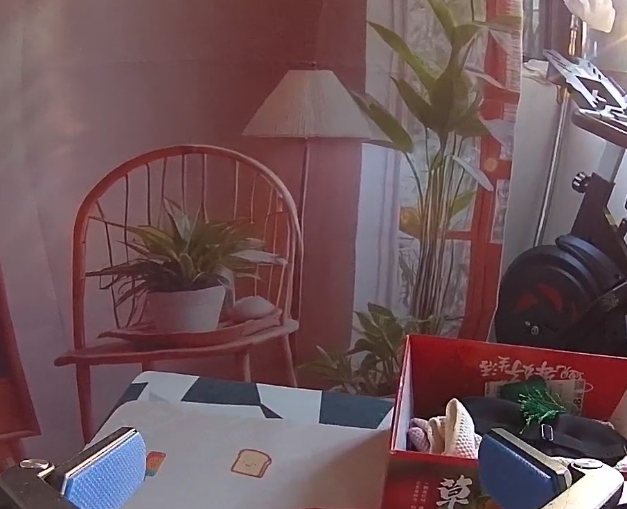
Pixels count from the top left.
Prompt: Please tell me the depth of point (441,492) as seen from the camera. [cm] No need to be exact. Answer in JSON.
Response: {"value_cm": 40}

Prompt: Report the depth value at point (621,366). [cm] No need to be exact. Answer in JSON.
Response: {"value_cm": 55}

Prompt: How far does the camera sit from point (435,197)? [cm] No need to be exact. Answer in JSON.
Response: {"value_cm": 104}

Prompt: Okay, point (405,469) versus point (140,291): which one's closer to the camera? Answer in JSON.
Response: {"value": "point (405,469)"}

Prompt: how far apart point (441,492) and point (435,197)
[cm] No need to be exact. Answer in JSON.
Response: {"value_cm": 73}

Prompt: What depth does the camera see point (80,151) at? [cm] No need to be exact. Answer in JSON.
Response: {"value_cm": 75}

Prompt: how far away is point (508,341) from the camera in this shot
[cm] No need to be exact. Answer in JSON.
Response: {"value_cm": 147}

